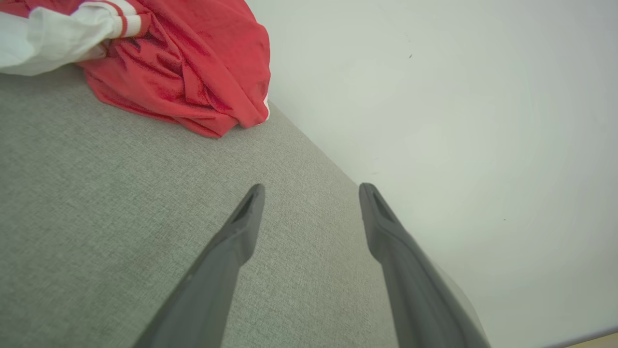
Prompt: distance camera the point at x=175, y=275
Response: Approx. 159 millimetres

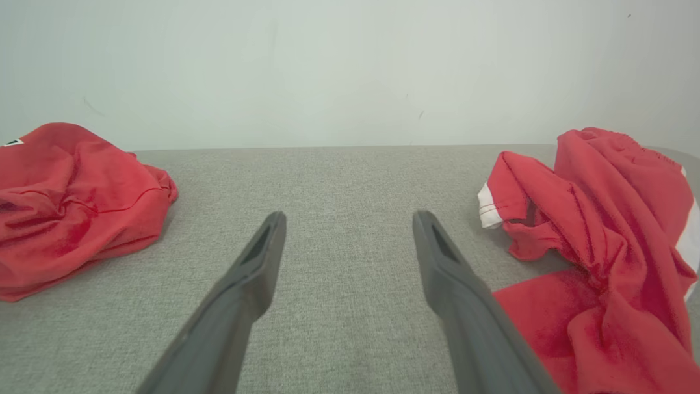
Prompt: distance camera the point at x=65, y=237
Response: Approx. 211 millimetres

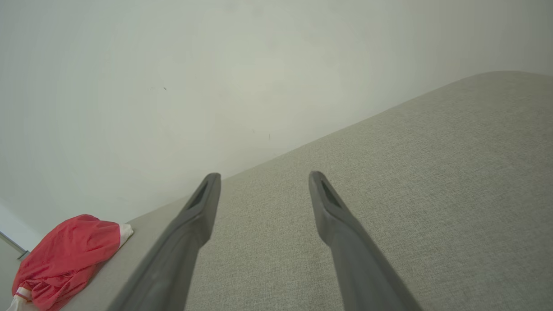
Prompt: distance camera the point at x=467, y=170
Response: Approx. 230 millimetres

